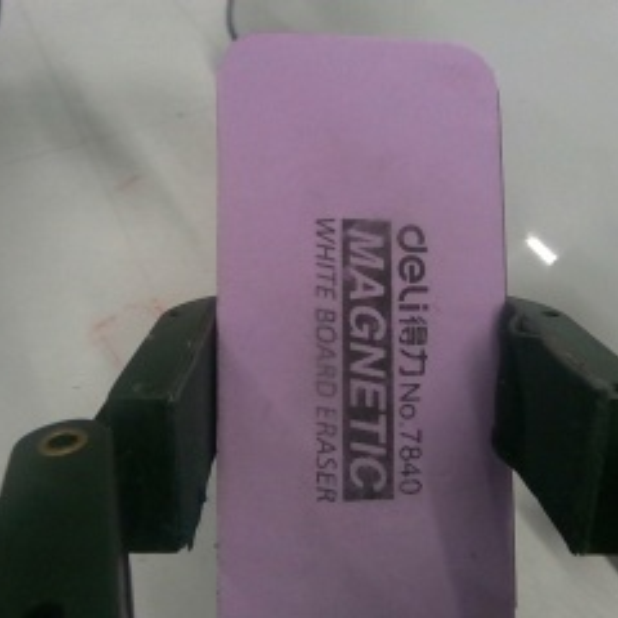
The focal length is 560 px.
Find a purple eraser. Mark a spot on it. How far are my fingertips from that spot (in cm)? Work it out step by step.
Where the fingertips would meet: at (352, 341), depth ≈ 11.2 cm
Purple eraser: at (366, 508), depth ≈ 8.6 cm
Ahead = object depth − fingertip depth = 8.6 − 11.2 = -2.6 cm
Right of the fingertips ≈ 0.0 cm
Down from the fingertips ≈ 2.4 cm
Straight-line distance = √(ahead² + right² + down²) = √((-2.6)² + 0.0² + 2.4²) = 3.5 cm
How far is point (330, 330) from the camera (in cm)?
8.7
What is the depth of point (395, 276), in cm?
8.8
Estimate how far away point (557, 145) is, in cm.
27.6
